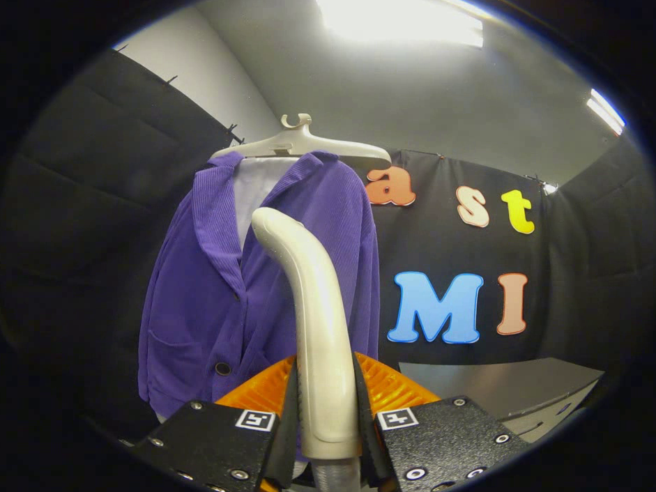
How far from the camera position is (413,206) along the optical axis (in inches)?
36.67

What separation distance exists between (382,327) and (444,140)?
2.821 meters

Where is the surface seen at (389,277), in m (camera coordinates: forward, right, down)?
(0.827, 0.230, 0.132)

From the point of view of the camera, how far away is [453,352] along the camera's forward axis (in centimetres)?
65.6

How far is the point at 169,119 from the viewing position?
2.336 ft

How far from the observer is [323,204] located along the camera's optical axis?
0.312 m

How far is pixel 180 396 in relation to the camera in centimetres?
22.3

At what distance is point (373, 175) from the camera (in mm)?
1036

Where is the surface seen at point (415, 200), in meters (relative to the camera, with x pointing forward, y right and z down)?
(0.942, 0.384, -0.234)

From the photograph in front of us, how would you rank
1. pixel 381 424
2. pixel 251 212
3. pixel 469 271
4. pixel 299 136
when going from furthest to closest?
pixel 469 271
pixel 299 136
pixel 251 212
pixel 381 424

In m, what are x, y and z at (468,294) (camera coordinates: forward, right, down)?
(0.733, 0.533, 0.204)

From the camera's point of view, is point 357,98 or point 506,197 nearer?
point 506,197

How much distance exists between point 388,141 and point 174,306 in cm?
322.5

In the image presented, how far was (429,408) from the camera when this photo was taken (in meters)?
0.058

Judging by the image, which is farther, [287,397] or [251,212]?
[251,212]

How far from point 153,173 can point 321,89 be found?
7.131ft

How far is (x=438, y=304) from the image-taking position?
0.745 metres

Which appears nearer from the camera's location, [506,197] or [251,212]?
[251,212]

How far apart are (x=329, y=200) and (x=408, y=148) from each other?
3100mm

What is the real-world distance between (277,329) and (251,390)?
0.569 feet

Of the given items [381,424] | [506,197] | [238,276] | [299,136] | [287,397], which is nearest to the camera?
[381,424]

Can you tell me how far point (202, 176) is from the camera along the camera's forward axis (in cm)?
30.8

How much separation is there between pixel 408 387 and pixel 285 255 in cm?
12.2
